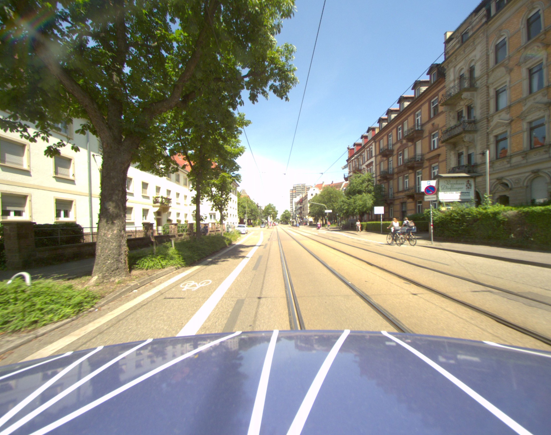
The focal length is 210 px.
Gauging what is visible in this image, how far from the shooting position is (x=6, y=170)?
11653mm

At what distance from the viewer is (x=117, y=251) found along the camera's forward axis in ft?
18.8

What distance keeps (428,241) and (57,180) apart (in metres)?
25.2

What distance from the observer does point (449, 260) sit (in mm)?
8068

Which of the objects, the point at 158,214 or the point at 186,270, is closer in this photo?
the point at 186,270

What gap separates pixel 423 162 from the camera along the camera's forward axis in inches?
973

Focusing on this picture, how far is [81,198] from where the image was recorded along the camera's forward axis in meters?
16.0

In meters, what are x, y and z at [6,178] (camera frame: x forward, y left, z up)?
(11.65, 14.67, 2.10)

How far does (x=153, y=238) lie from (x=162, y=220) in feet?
45.0

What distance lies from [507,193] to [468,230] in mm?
7553

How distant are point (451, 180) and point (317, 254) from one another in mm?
12315

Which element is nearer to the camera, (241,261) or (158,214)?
(241,261)

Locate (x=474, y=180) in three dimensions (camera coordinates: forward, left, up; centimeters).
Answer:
(1498, -1416, 261)

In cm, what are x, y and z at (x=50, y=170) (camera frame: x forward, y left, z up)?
(1393, 1465, 306)

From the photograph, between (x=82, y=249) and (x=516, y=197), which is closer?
(x=82, y=249)

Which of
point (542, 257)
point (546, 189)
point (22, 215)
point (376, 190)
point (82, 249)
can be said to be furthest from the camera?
point (376, 190)

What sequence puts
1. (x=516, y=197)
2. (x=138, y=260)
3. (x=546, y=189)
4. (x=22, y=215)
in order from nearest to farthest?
(x=138, y=260) < (x=22, y=215) < (x=546, y=189) < (x=516, y=197)

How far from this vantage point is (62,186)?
14683mm

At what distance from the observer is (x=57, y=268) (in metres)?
8.03

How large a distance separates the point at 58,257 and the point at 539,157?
26.9 metres

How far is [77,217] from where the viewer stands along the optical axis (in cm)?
1559

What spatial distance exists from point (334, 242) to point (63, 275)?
1432 cm

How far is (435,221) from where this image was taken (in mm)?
14759
